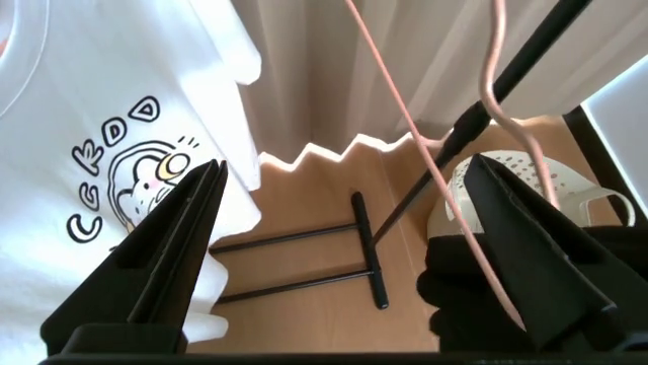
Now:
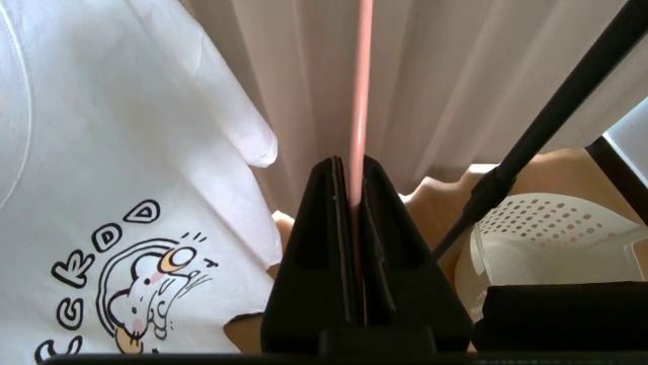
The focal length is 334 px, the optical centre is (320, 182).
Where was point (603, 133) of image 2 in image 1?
[582, 103]
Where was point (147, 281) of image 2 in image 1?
[146, 185]
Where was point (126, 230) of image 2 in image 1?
[130, 127]
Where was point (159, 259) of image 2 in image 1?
[157, 163]
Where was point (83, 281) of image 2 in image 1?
[96, 170]
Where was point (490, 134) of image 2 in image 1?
[476, 91]
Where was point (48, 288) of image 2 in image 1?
[70, 168]
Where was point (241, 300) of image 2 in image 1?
[229, 225]
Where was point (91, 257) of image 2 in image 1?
[101, 149]
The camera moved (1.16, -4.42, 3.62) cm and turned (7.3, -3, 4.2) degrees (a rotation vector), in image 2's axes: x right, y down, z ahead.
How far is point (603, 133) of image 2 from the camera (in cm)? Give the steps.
In image 1: (582, 103)
Lens distortion: small
Corrected for the turn = (582, 103) rotated by (-7.3, 3, -4.2) degrees = (599, 125)
Shift in y = 125 - 133 = -8 px, too small to triangulate
Estimated depth ≈ 123.8 cm
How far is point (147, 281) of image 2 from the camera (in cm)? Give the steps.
In image 1: (146, 185)
Lens distortion: small
Corrected for the turn = (146, 185) rotated by (-7.3, 3, -4.2) degrees = (168, 239)
Shift in y = 239 - 281 = -42 px
Pixels from centre = 239 - 182 = 57 px
Depth = (focal length * move down - pixels from centre * move ahead) / shift = (334 * (-4.42) - 57 * 3.62) / (-42) = (-1476.28 - 206.34) / (-42) = -1682.62 / (-42) = 40.1 cm
